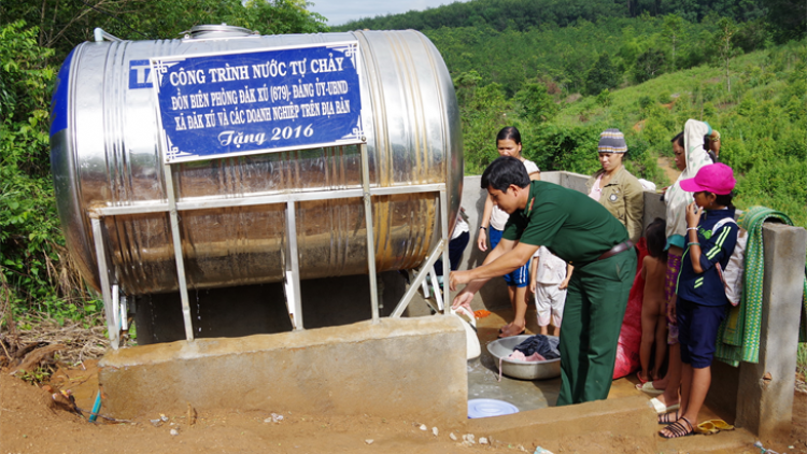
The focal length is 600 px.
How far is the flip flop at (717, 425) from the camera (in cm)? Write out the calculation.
Edges: (698, 430), (732, 424)
Real size ~ 24.0 cm
Size in the image = sqrt((732 - 698)**2 + (430 - 424)**2) = 35 px
Depth = focal length * real size / size in the image = 600 * 24.0 / 35 = 411.4 cm
